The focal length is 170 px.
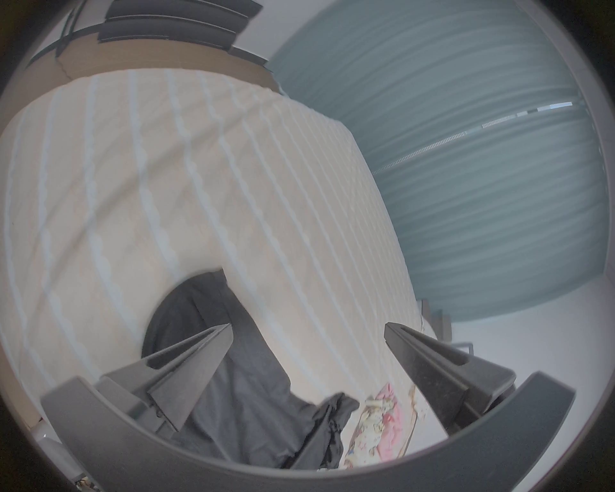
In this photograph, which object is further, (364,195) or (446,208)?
(446,208)

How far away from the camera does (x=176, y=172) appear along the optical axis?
0.180 meters

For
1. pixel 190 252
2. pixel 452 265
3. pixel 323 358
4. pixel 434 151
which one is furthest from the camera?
pixel 452 265

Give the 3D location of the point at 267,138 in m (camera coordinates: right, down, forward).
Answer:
(-0.089, -0.247, 0.337)

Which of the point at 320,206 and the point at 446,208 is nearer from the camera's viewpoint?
the point at 320,206

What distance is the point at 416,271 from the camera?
1370 millimetres

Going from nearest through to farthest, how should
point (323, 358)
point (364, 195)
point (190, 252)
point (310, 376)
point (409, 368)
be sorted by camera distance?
point (409, 368)
point (190, 252)
point (310, 376)
point (323, 358)
point (364, 195)

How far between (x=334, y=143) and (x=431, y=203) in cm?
96.6

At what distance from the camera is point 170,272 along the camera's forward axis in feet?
0.514

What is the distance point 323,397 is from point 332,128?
38.52 inches

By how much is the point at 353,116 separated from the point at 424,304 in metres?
1.867

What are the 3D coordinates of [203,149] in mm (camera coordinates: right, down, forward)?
(-164, -153, 217)

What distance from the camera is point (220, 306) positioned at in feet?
0.602

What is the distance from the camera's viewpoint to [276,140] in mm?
359

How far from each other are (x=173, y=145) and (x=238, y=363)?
31.3 centimetres

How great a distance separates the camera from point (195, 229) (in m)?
0.191

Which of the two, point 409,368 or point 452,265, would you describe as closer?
point 409,368

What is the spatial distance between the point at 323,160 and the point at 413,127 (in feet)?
3.339

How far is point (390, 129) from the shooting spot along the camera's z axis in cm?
101.7

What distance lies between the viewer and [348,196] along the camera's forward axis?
1.875 feet

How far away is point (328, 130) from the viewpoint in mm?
640

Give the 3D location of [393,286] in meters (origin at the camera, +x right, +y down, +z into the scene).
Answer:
(0.412, 0.195, 0.723)

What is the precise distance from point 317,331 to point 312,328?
0.018 m
